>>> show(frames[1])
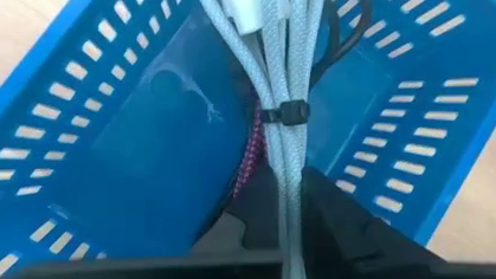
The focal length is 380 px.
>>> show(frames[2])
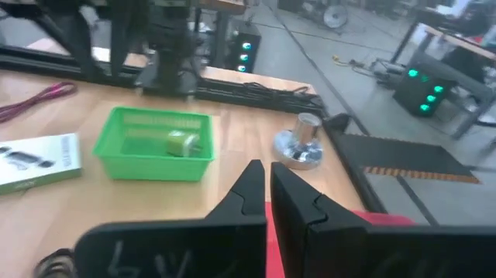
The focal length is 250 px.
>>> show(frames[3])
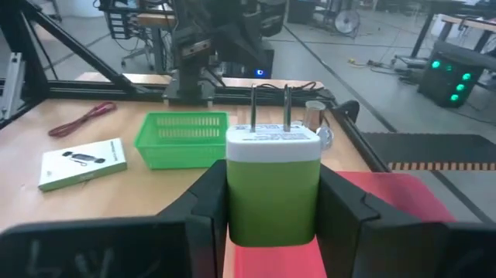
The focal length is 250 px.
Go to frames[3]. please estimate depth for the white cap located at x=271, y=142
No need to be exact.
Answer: 3 in.
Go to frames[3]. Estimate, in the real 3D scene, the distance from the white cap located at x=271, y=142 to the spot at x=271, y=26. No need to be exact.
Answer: 14 in.
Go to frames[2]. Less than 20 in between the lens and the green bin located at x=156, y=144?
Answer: Yes.
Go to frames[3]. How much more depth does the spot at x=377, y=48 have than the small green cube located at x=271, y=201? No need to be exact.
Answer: 159 in.
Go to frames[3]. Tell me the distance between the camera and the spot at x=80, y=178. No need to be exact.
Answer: 15 in.
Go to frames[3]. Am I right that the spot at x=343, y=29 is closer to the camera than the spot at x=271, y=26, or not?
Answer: No.
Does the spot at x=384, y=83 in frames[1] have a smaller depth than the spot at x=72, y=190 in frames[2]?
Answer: Yes.
